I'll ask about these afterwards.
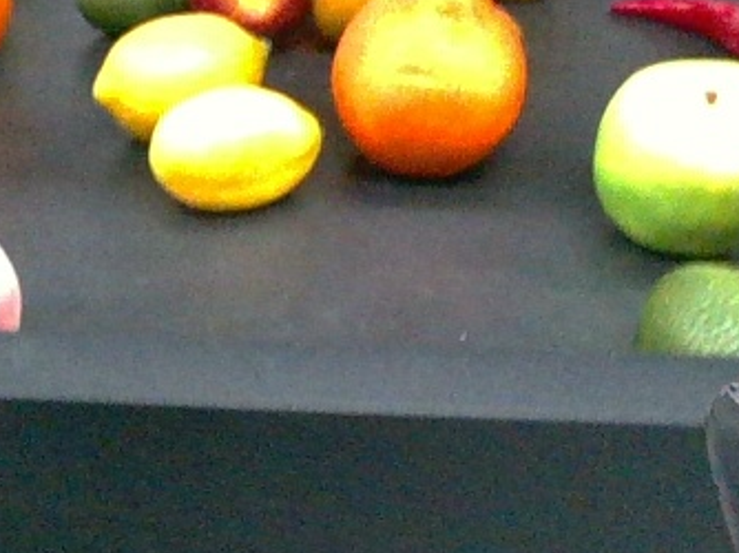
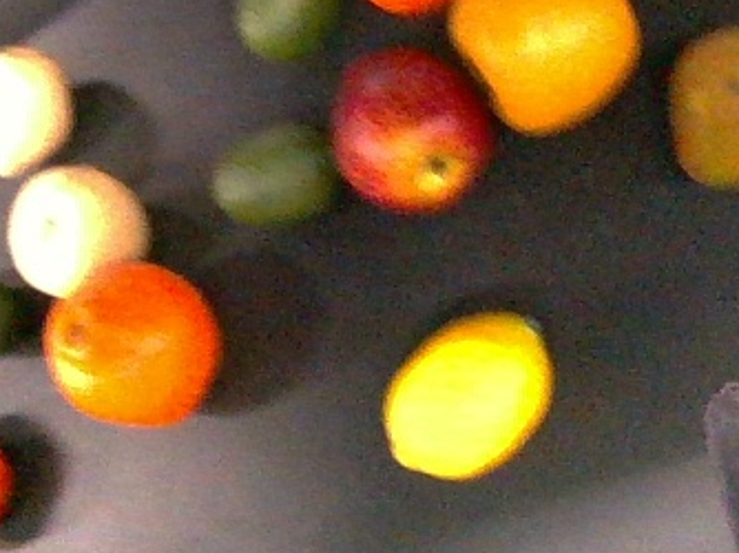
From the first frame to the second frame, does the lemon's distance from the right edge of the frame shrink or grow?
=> Shrink.
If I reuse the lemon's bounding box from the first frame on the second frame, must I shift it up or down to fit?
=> Down.
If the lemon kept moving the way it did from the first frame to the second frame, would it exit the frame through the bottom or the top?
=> The bottom.
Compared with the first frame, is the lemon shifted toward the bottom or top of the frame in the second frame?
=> Bottom.
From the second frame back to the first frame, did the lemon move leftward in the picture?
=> Yes.
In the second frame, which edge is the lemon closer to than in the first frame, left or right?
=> Right.
